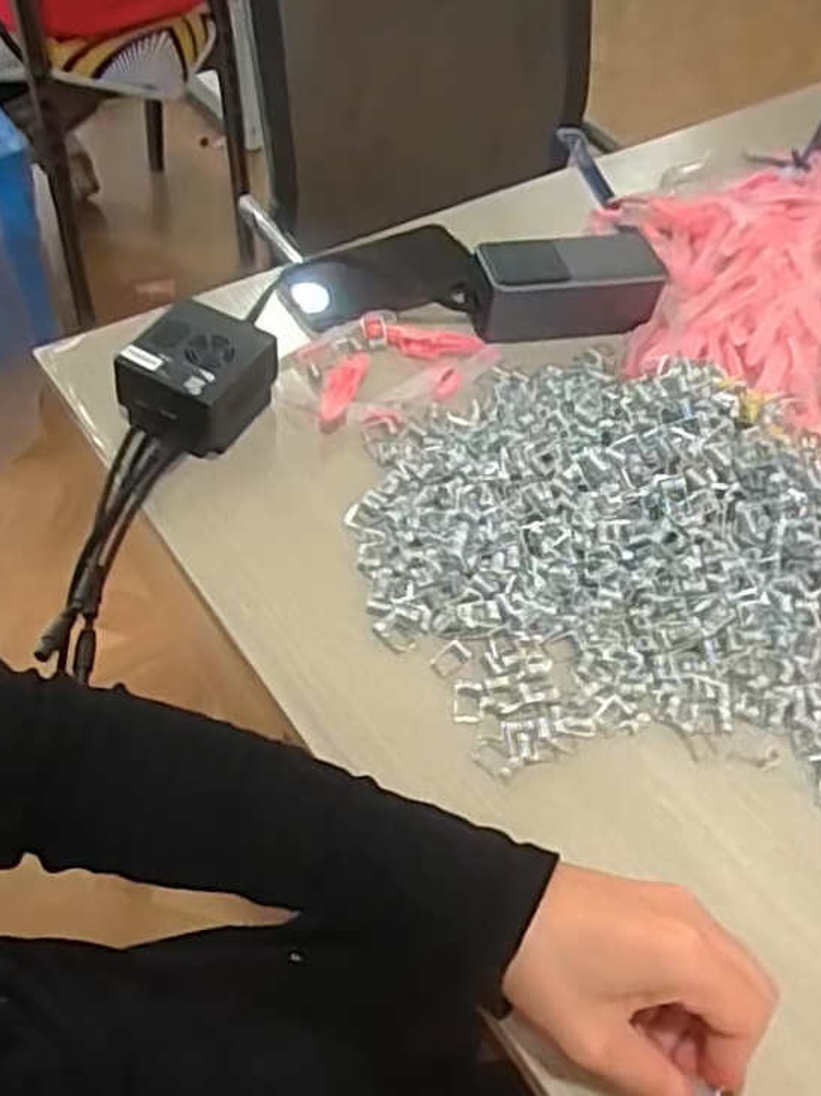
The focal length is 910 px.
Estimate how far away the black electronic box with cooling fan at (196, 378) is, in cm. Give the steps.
Edges: (127, 345), (261, 413)
Real size ≈ 9.4 cm
Apparent size = √((261 - 127)² + (413 - 345)²) = 150 px
Distance = focal length · real size / apparent size = 910 · 9.4 / 150 = 57.0 cm
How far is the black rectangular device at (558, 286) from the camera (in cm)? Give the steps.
Edges: (473, 296), (666, 277)
Real size ≈ 13.7 cm
Apparent size = √((666 - 473)² + (296 - 277)²) = 194 px
Distance = focal length · real size / apparent size = 910 · 13.7 / 194 = 64.3 cm
